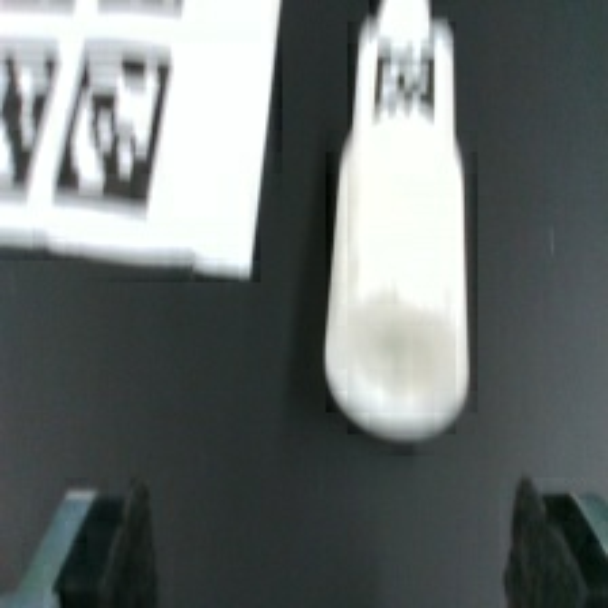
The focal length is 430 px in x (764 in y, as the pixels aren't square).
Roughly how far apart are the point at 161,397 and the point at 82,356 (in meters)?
0.035

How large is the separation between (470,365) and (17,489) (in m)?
0.173

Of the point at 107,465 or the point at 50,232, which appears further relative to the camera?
the point at 50,232

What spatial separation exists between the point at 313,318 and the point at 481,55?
0.098 meters

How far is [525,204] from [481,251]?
2.1 cm

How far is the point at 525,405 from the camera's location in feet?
0.506

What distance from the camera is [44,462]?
16.5 cm

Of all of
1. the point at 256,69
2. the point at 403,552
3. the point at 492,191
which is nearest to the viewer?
the point at 403,552

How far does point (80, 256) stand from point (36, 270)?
19mm

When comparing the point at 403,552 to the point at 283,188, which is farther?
the point at 283,188

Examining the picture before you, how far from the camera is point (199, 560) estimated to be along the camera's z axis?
6.02 inches

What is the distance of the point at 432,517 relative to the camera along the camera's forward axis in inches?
5.88

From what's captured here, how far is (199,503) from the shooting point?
15.7cm

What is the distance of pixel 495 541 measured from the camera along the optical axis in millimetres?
146

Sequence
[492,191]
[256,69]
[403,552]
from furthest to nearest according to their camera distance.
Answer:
[256,69] → [492,191] → [403,552]

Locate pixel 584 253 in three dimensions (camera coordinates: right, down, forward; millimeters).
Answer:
(105, -10, 164)

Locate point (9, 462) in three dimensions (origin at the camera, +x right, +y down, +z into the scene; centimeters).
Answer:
(-11.6, 3.6, 16.6)

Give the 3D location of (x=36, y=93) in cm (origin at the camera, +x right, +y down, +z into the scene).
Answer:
(-12.7, -5.4, 20.0)

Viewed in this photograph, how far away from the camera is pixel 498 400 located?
155 mm

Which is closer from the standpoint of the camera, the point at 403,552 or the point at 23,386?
the point at 403,552

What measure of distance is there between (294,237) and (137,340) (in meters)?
0.067

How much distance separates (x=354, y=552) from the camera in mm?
149

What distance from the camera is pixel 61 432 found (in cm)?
16.7
